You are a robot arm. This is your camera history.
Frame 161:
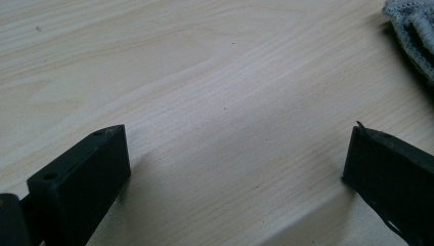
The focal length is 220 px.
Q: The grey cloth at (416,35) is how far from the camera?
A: The range from the camera to the grey cloth at (416,35) is 12.2 centimeters.
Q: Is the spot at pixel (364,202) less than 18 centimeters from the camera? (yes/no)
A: yes
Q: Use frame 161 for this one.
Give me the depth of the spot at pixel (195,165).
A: The range from the camera to the spot at pixel (195,165) is 10.0 centimeters.
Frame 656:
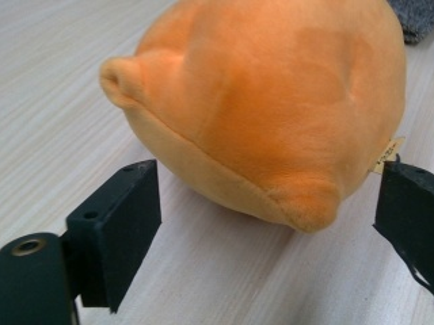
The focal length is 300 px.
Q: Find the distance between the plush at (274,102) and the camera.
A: As far as I can tell, the plush at (274,102) is 10.2 centimeters from the camera.
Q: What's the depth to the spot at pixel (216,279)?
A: From where the picture was taken, the spot at pixel (216,279) is about 15.1 centimeters away.
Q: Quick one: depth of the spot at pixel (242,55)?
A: Relative to the camera, the spot at pixel (242,55) sits at a depth of 10.3 centimeters.
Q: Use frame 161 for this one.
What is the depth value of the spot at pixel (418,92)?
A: The spot at pixel (418,92) sits 11.5 centimeters from the camera.
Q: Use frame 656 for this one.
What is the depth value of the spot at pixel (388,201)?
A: The z-distance from the camera to the spot at pixel (388,201) is 8.7 centimeters.
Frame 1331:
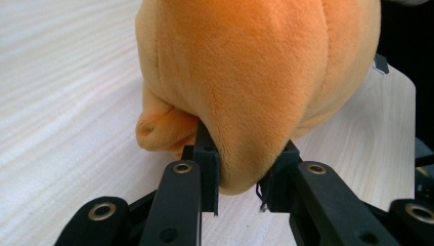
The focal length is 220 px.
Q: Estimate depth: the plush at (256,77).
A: Relative to the camera, the plush at (256,77) sits at a depth of 6.7 centimeters.
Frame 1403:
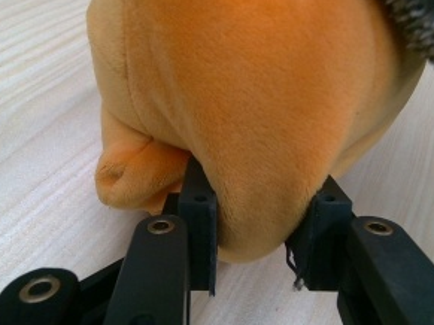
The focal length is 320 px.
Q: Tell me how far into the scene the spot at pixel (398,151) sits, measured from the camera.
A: The camera is separated from the spot at pixel (398,151) by 20.7 centimeters.
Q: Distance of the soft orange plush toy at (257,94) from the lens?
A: The soft orange plush toy at (257,94) has a depth from the camera of 6.9 centimeters.
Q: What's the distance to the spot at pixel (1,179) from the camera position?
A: From where the picture was taken, the spot at pixel (1,179) is about 13.6 centimeters away.
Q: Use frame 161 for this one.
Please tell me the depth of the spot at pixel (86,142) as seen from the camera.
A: Seen from the camera, the spot at pixel (86,142) lies at a depth of 7.2 centimeters.
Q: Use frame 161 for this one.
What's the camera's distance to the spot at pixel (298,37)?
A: Relative to the camera, the spot at pixel (298,37) sits at a depth of 13.4 centimeters.
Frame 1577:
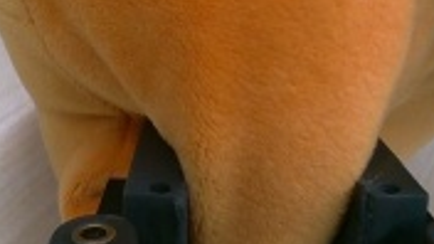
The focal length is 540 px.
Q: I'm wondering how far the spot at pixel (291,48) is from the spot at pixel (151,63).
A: The 3D distance between the spot at pixel (151,63) and the spot at pixel (291,48) comes to 2.0 centimeters.
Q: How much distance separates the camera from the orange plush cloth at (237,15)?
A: The range from the camera to the orange plush cloth at (237,15) is 7.1 centimeters.
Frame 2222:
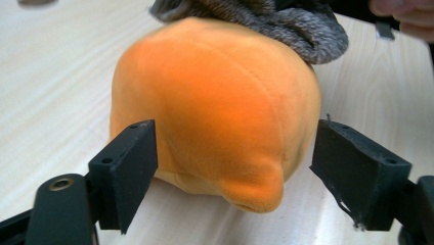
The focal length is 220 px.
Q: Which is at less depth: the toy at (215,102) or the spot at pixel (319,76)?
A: Looking at the toy at (215,102) and the spot at pixel (319,76), what sits nearer the lens is the toy at (215,102).
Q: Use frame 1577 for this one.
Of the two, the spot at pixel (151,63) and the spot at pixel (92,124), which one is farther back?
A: Depth comparison of the spot at pixel (151,63) and the spot at pixel (92,124): the farther is the spot at pixel (92,124).
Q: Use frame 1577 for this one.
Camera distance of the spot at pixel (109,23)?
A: The camera sees the spot at pixel (109,23) at a depth of 7.5 centimeters.
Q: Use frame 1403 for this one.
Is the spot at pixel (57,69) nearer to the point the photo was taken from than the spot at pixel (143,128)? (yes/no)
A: no
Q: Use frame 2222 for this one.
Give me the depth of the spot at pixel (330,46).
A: From where the picture was taken, the spot at pixel (330,46) is about 12.4 centimeters away.
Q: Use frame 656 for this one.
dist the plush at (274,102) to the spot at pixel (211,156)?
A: The distance from the plush at (274,102) to the spot at pixel (211,156) is 3.1 centimeters.
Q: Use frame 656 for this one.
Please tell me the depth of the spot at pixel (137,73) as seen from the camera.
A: The range from the camera to the spot at pixel (137,73) is 12.2 centimeters.
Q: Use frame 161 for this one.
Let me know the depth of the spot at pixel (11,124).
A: The spot at pixel (11,124) appears at a camera distance of 11.0 centimeters.
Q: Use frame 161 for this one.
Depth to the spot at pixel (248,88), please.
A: The distance from the camera to the spot at pixel (248,88) is 11.7 centimeters.
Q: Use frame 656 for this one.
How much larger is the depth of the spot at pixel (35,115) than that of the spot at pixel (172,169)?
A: Along the optical axis, the spot at pixel (35,115) is offset behind the spot at pixel (172,169) by 11.4 centimeters.
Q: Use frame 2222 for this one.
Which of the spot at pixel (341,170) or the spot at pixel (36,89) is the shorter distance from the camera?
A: Depth-wise, of the spot at pixel (341,170) and the spot at pixel (36,89), the nearer is the spot at pixel (341,170).
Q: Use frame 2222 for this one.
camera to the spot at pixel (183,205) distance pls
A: The photo places the spot at pixel (183,205) at a depth of 15.3 centimeters.
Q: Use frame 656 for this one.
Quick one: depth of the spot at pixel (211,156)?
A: The camera is separated from the spot at pixel (211,156) by 11.3 centimeters.
